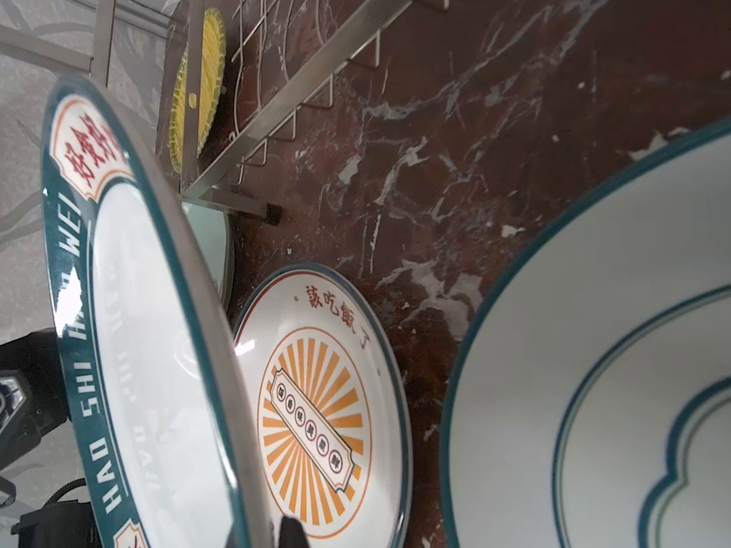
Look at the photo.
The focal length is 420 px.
| far object the point at [574, 505] vs the point at [296, 458] | point at [296, 458] |
| far object the point at [480, 186] vs the point at [330, 425] | point at [330, 425] |
| far object the point at [245, 326] vs the point at [579, 225] | point at [245, 326] |
| distance camera to the point at [687, 347] (m) | 0.150 |
| real distance the point at [574, 505] to the point at [330, 425] (m) | 0.131 |
| point-to-point distance the point at [480, 186]–the point at [245, 326] (m) | 0.196 |
